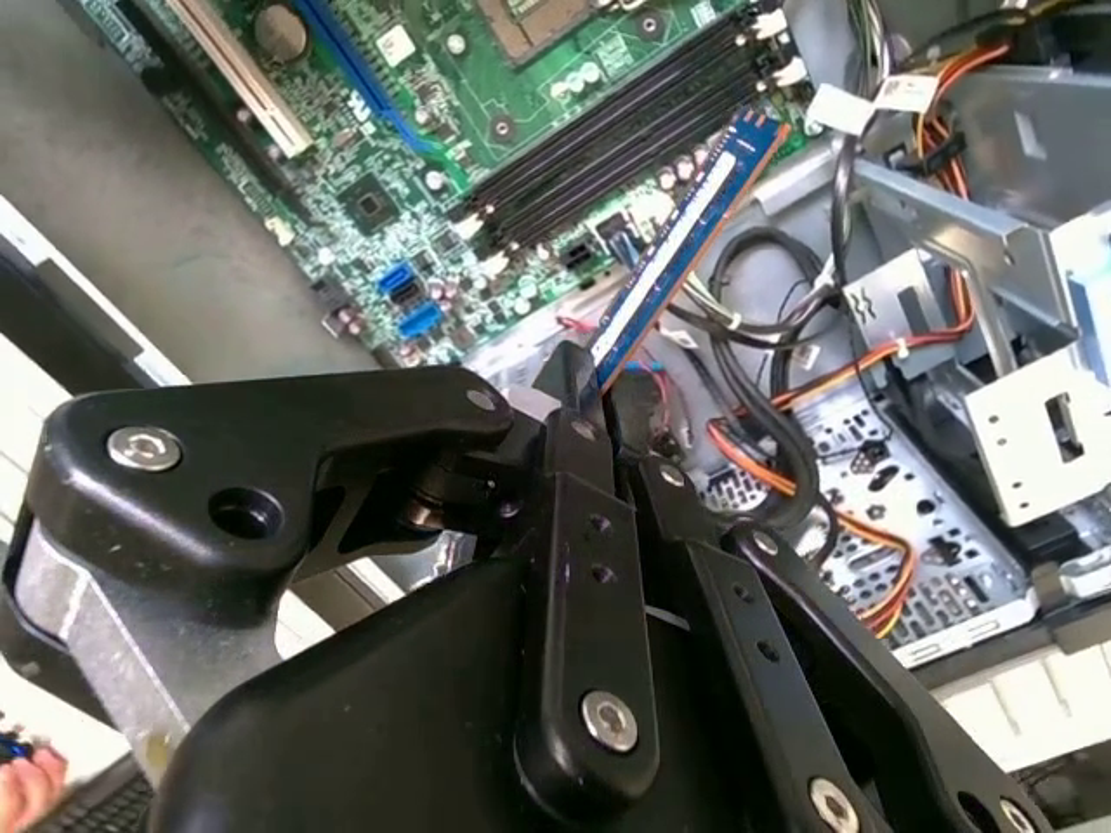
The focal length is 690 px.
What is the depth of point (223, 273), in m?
0.284
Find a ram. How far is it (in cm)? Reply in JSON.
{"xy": [686, 226], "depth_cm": 14.1}
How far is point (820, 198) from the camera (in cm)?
33.7
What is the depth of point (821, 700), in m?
0.097
